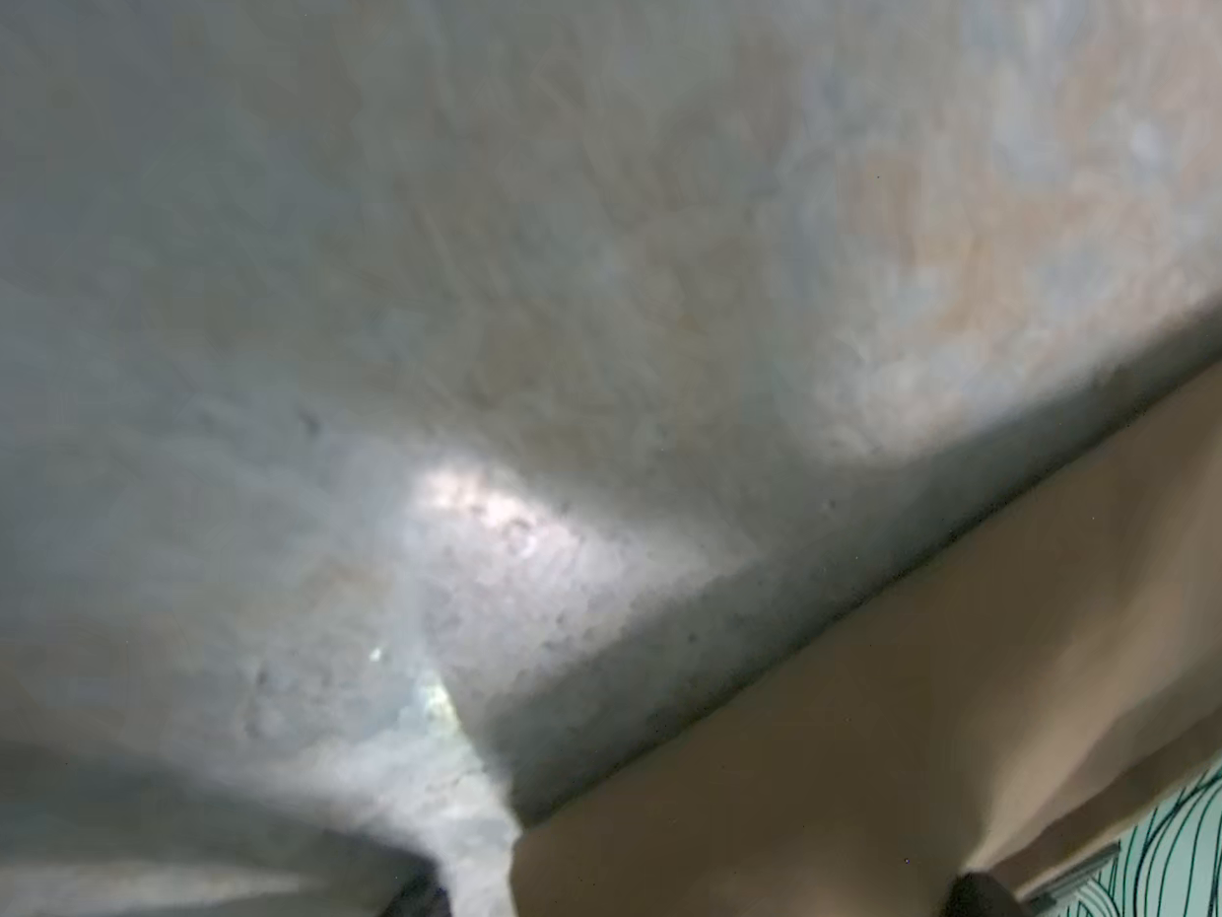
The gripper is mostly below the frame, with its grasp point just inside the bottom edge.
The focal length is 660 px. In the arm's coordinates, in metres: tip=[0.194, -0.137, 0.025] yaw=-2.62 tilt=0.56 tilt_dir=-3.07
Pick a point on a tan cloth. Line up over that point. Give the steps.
Tan cloth: at (1014, 697)
Where the gripper would land: (699, 893)
Offset right in the image ≈ 0.048 m
Offset up in the image ≈ 0.020 m
Image right, in the arm's axes = (cos(yaw), sin(yaw)) = (cos(-2.62), sin(-2.62)) = (-0.867, -0.498)
Image up, in the arm's axes = (-sin(yaw), cos(yaw)) = (0.498, -0.867)
Move = offset right × image right + offset up × image up = 0.048 × (-0.867, -0.498) + 0.020 × (0.498, -0.867) = (-0.032, -0.041) m
New position = tip + move = (0.194, -0.137) + (-0.032, -0.041) = (0.162, -0.178) m
Distance to move = √((-0.032)² + (-0.041)²) = 0.052 m
Lined up to begin with (within 0.02 m)? 0.052 ≥ 0.02, so no
